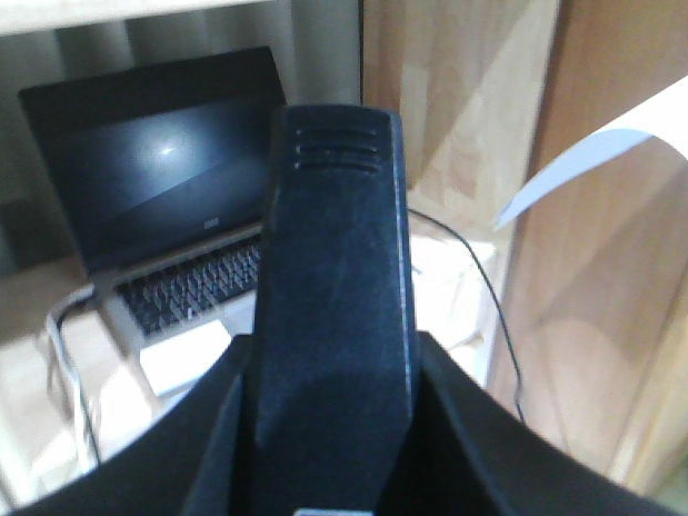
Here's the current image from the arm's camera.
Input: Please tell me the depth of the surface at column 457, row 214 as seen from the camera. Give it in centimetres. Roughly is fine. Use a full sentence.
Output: The surface at column 457, row 214 sits 77 centimetres from the camera.
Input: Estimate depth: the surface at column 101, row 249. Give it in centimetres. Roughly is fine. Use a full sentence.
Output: From the lens, the surface at column 101, row 249 is about 64 centimetres away.
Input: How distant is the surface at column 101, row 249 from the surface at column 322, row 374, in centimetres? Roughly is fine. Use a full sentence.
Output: The distance of the surface at column 322, row 374 from the surface at column 101, row 249 is about 61 centimetres.
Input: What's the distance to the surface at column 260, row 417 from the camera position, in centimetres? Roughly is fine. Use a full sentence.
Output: The range from the camera to the surface at column 260, row 417 is 9 centimetres.
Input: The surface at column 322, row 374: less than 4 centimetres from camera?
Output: nope
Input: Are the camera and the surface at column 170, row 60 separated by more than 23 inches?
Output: yep
